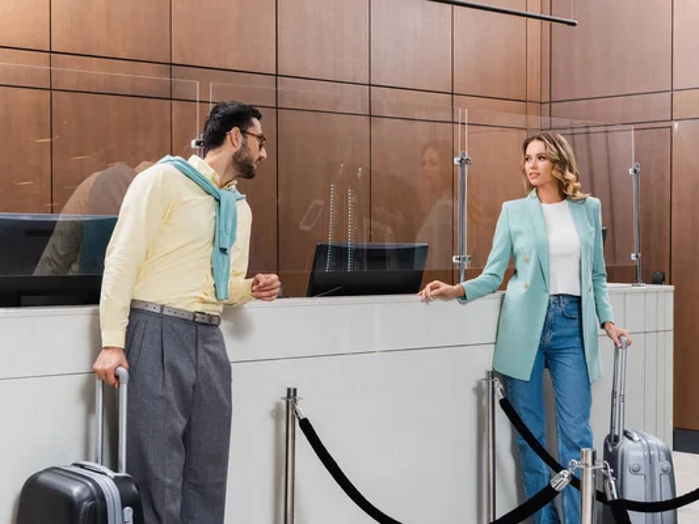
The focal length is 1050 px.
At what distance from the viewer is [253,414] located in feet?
11.6

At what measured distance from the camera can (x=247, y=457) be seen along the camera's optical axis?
351 centimetres

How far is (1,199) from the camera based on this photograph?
138 inches

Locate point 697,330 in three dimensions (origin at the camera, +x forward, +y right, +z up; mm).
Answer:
(7191, 2385, -472)

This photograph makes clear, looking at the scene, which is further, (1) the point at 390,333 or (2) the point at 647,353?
(2) the point at 647,353

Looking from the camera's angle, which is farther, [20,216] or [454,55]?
[454,55]

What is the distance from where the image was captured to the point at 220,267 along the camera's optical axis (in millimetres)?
3116

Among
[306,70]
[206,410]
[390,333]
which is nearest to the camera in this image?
[206,410]

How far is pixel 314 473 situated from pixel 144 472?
856 mm

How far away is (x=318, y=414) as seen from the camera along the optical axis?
3.72m

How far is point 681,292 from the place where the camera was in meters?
7.25

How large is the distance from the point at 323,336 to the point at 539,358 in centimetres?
96

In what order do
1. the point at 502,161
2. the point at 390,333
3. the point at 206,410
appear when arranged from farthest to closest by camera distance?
the point at 502,161 > the point at 390,333 > the point at 206,410

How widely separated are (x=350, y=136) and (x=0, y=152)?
1.50m

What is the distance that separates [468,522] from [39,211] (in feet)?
6.81

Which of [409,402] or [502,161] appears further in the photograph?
[502,161]

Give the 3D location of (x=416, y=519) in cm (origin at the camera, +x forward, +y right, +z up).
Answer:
(404, 26, -100)

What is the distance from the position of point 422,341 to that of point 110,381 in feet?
5.05

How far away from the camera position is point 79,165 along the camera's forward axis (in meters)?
3.71

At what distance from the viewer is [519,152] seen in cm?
483

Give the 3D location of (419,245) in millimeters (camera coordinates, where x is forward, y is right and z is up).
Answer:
(4438, 295, 70)

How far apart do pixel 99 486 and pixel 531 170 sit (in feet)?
7.42

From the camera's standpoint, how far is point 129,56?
6207 mm
